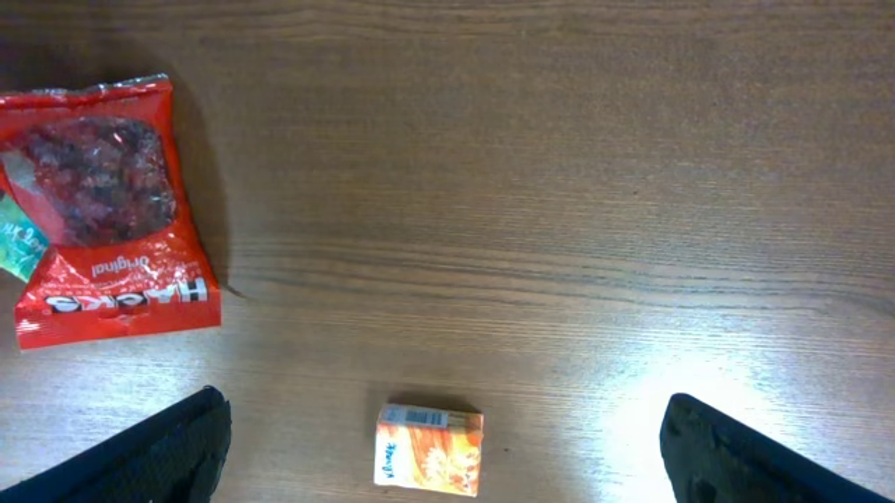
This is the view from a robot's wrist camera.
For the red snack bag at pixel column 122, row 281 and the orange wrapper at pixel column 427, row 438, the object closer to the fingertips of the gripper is the orange wrapper.
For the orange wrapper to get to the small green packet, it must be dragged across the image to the left.
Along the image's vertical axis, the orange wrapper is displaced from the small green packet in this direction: down.
